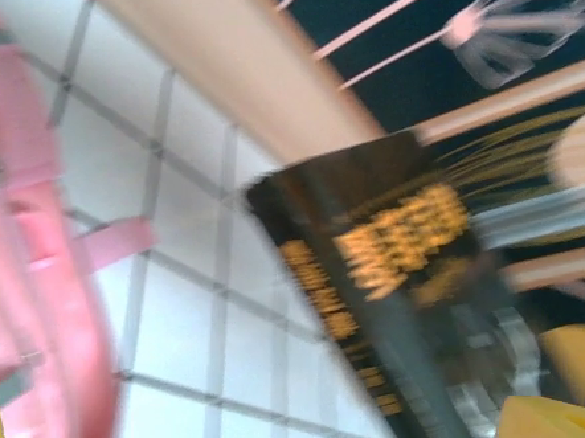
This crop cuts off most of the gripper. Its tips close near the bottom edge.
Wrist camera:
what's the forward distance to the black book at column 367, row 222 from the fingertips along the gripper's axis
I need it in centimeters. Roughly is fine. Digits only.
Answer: 12
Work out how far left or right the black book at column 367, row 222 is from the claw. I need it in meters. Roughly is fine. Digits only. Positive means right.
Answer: 0.05
